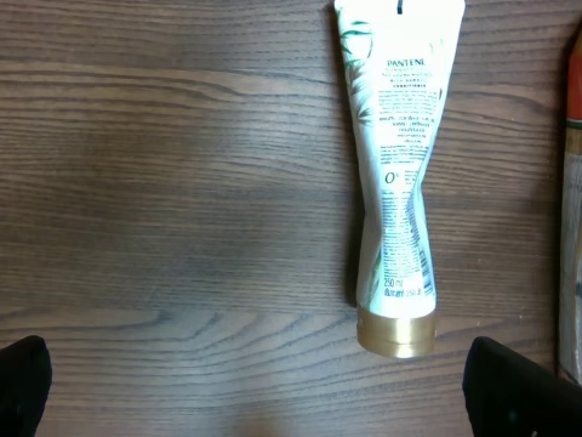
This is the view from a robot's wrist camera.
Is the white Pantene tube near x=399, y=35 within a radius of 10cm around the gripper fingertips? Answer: no
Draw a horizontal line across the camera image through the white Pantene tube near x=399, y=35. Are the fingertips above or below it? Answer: below
